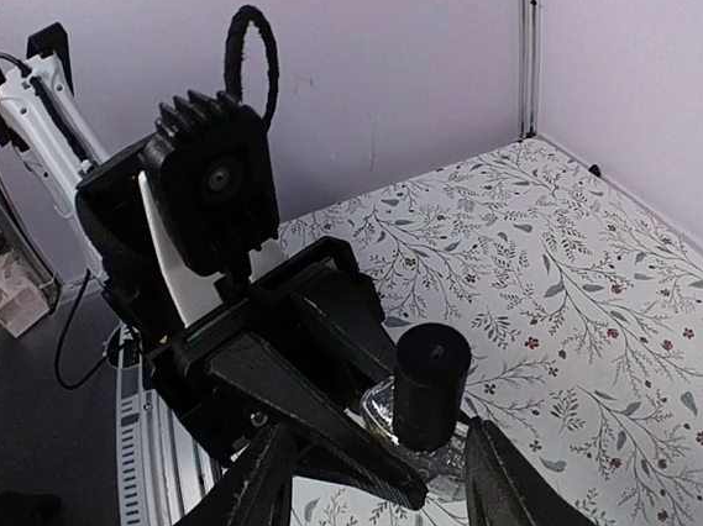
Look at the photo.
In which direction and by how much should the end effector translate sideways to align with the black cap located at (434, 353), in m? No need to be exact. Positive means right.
+0.01
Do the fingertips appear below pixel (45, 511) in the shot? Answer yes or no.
No
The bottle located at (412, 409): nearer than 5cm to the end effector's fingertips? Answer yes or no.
Yes
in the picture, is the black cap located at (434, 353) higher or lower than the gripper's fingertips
Higher
